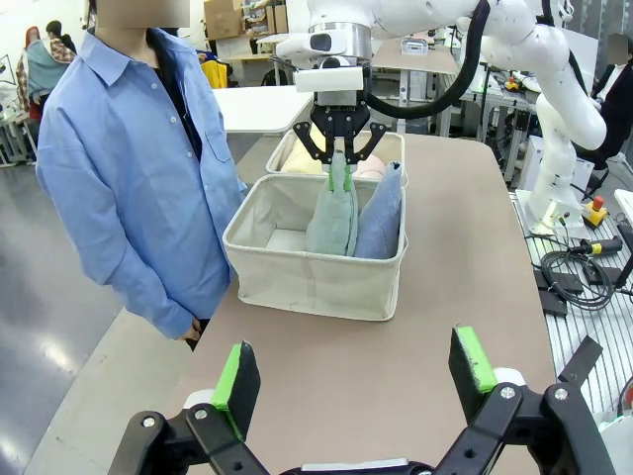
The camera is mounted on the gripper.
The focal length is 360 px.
- the surface at [465, 133] observed depth: 3.02 m
- more remote of the surface at [98, 229] and the surface at [45, 46]: the surface at [45, 46]
- more remote of the surface at [277, 442] and the surface at [472, 112]: the surface at [472, 112]
- the surface at [158, 393] distance from lens: 1.36 m
- the surface at [57, 150] camera range: 0.48 m
